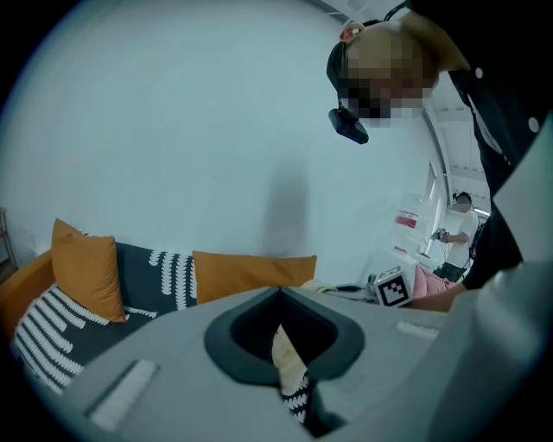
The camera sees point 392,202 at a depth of 941mm.
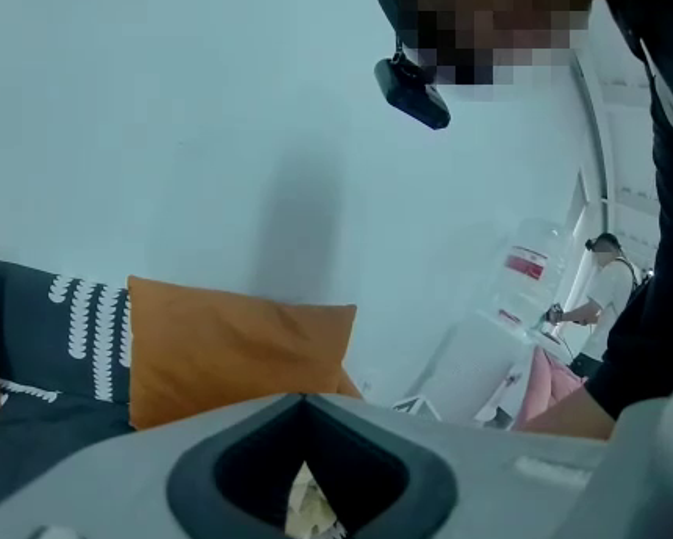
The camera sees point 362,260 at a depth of 731mm.
